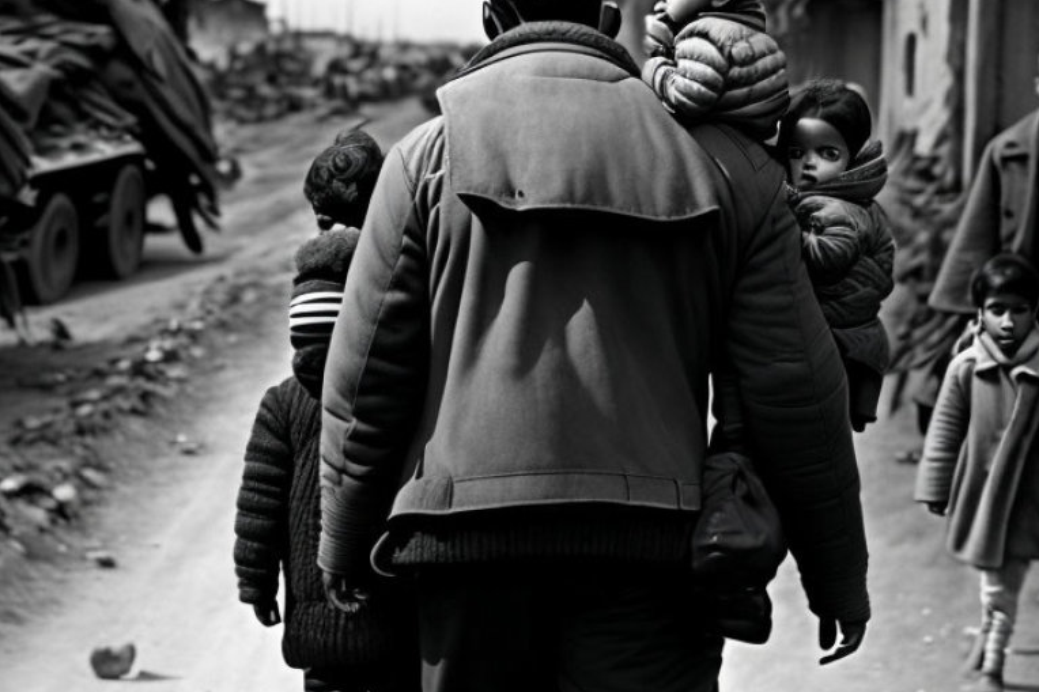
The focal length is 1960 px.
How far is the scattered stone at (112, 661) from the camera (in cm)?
666.4
